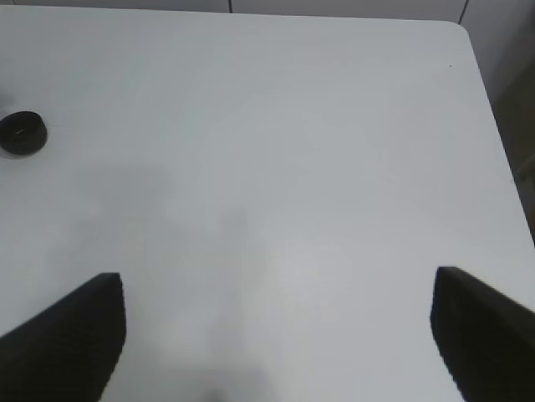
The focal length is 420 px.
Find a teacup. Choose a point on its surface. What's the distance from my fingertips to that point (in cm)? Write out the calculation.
Where the fingertips would meet: pixel (268, 295), depth ≈ 12.0 cm
Teacup: pixel (22, 134), depth ≈ 50.3 cm
Forward = object depth - fingertip depth = 50.3 - 12.0 = 38.3 cm
Right of the fingertips ≈ -29.2 cm
Down from the fingertips ≈ -9.3 cm
Straight-line distance = √(forward² + right² + down²) = √(38.3² + (-29.2)² + (-9.3)²) = 49.1 cm
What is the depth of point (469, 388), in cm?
10.1
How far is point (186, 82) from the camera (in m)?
0.605
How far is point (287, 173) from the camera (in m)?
0.510
